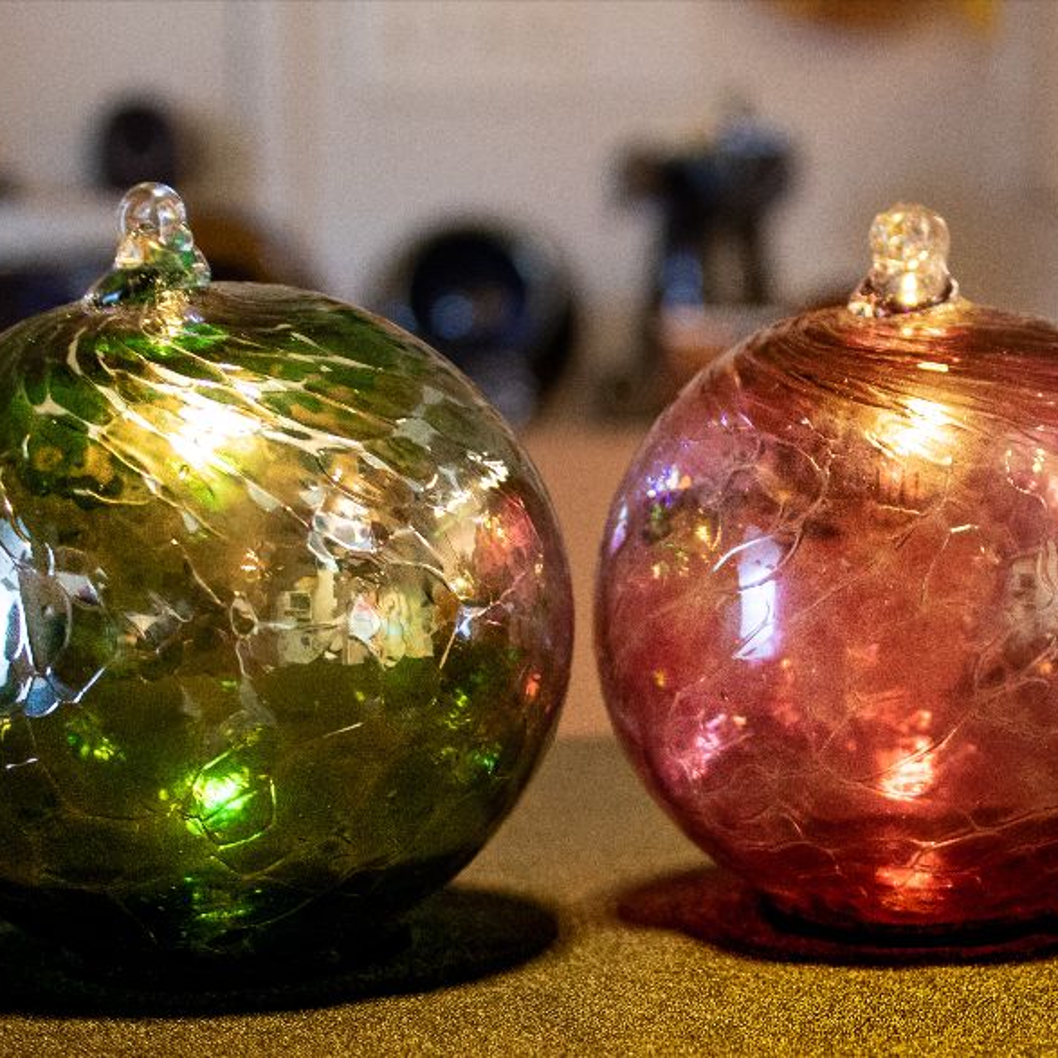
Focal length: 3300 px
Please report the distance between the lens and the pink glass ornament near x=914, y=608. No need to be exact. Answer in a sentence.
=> In this image, the depth of the pink glass ornament near x=914, y=608 is roughly 0.48 metres.
